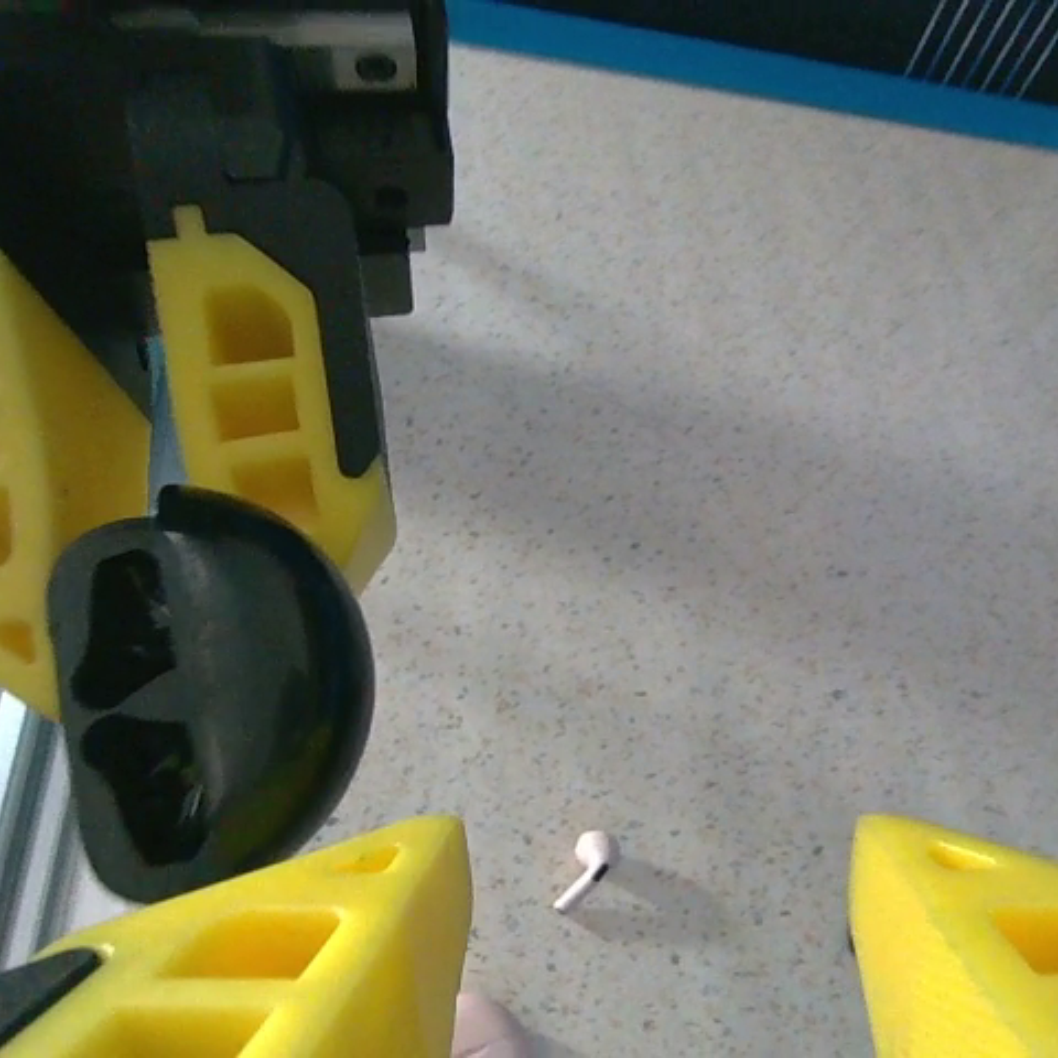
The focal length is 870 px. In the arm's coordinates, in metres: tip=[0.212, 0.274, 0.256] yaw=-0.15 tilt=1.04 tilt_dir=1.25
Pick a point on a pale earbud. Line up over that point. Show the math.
Pale earbud: pixel (596, 849)
Where the gripper would land: (467, 1007)
Offset right in the picture ≈ 0.042 m
Offset up in the picture ≈ 0.053 m
Picture right, in the arm's axes = (cos(yaw), sin(yaw)) = (cos(-0.15), sin(-0.15)) = (0.989, -0.149)
Picture up, in the arm's axes = (-sin(yaw), cos(yaw)) = (0.149, 0.989)
Move = offset right × picture right + offset up × picture up = 0.042 × (0.989, -0.149) + 0.053 × (0.149, 0.989) = (0.049, 0.046) m
Goal = tip + move = (0.212, 0.274) + (0.049, 0.046) = (0.261, 0.320) m
Distance to move = √(0.049² + 0.046²) = 0.067 m
Lined up before the move (within 0.02 m)? 0.067 ≥ 0.02, so no
